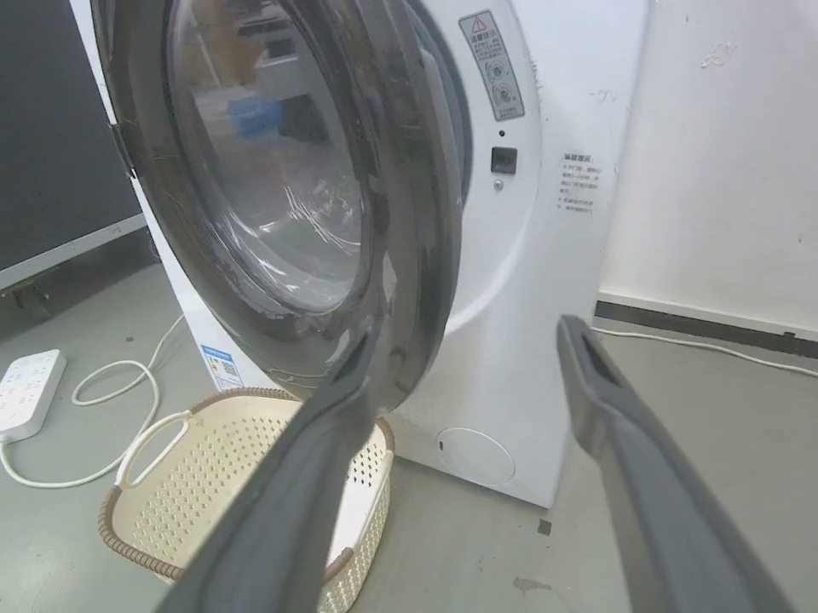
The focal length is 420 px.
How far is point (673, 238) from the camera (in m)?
0.84
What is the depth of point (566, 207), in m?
0.34
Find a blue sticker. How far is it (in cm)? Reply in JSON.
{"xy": [221, 367], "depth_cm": 70.2}
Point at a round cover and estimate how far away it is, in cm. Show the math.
Pixel: (476, 455)
Endpoints: (438, 442), (515, 471)
Span in the image = sqrt((515 - 438)^2 + (471 - 442)^2) = 82 px
Physical span: about 11.0 cm
Depth = focal length * physical span / span in the image = 420 * 11.0 / 82 = 56.3 cm
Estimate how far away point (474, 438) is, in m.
0.55
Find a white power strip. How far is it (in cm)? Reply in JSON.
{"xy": [19, 398], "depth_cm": 74.5}
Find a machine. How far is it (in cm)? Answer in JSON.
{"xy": [532, 281], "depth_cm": 39.1}
